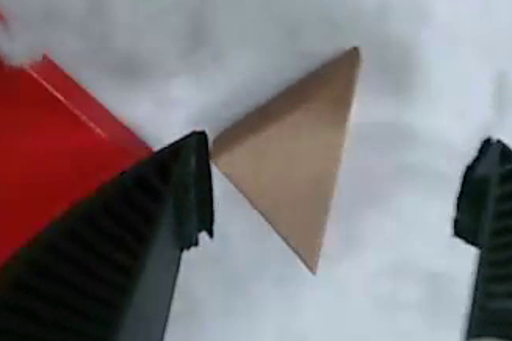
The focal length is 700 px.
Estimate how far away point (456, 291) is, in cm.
15.2
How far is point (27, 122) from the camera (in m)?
0.133
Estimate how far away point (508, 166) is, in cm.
11.6
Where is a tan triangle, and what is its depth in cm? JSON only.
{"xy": [279, 154], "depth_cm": 13.4}
